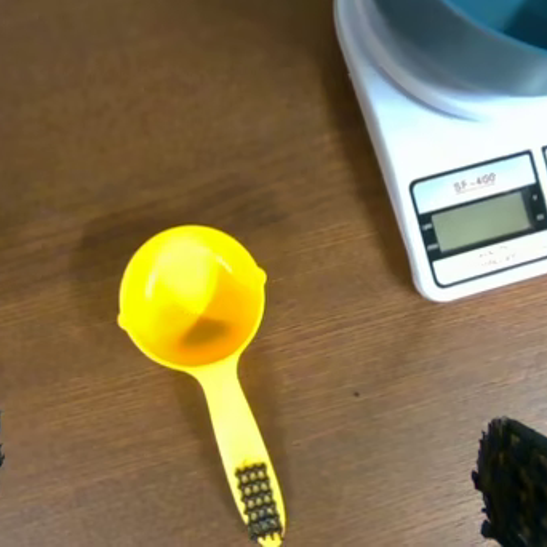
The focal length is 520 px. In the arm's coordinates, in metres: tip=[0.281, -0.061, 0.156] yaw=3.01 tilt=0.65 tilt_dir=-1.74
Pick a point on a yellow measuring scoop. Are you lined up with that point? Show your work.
Yellow measuring scoop: pixel (195, 301)
Where the gripper would land if it went straight down: (238, 394)
Gap right in the image ≈ -0.021 m
Gap up in the image ≈ 0.044 m
Image right, in the arm's axes = (cos(yaw), sin(yaw)) = (cos(3.01), sin(3.01)) = (-0.991, 0.131)
Image up, in the arm's axes = (-sin(yaw), cos(yaw)) = (-0.131, -0.991)
Move = gap right × image right + gap up × image up = -0.021 × (-0.991, 0.131) + 0.044 × (-0.131, -0.991) = (0.015, -0.046) m
Target = tip + move = (0.281, -0.061) + (0.015, -0.046) = (0.296, -0.107) m
Distance to move = √(0.015² + (-0.046)²) = 0.048 m
Lined up (within 0.02 m)? 0.048 ≥ 0.02, so no
